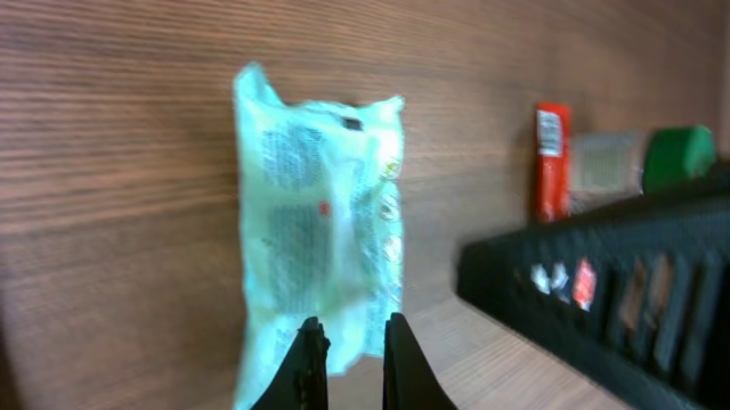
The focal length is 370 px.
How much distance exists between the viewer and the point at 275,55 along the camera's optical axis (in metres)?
0.153

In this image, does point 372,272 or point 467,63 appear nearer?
point 372,272

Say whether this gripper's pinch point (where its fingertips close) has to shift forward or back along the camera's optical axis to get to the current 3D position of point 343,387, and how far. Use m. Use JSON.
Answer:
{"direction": "back", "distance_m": 0.033}

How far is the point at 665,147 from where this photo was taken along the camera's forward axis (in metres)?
0.231

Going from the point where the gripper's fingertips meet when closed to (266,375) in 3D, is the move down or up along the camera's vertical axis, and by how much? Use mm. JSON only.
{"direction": "down", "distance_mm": 31}

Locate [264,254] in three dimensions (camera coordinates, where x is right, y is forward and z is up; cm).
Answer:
(-3.7, 13.5, -1.8)

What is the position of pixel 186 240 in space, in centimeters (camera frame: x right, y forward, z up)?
(-6.7, 13.8, -1.3)

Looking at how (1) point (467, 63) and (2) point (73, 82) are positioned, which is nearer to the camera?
(2) point (73, 82)

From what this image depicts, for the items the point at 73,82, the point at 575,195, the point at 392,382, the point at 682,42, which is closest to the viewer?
the point at 392,382

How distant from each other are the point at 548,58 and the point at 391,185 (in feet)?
0.647

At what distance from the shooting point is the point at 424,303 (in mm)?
217

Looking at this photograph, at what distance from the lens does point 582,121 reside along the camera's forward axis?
317 mm

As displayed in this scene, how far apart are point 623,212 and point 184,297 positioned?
0.142 metres

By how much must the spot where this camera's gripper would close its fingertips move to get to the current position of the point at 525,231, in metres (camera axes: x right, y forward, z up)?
(0.043, 0.001, 0.027)

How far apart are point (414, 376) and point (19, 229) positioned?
123mm

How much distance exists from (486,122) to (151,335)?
0.701ft

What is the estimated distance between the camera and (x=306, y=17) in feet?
0.525

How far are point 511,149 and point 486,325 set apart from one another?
0.404 feet

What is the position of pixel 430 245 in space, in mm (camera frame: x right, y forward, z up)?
(37, 216, -23)

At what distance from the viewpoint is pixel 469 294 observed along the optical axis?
10.2cm

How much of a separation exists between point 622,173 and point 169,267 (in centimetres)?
27.7

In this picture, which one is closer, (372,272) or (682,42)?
(372,272)

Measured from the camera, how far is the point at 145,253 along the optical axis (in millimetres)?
130

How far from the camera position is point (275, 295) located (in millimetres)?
137

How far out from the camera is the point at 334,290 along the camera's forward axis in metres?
0.146

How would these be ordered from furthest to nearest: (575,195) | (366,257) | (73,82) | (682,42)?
(682,42) → (575,195) → (366,257) → (73,82)

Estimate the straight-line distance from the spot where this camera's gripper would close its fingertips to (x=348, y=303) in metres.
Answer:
0.056
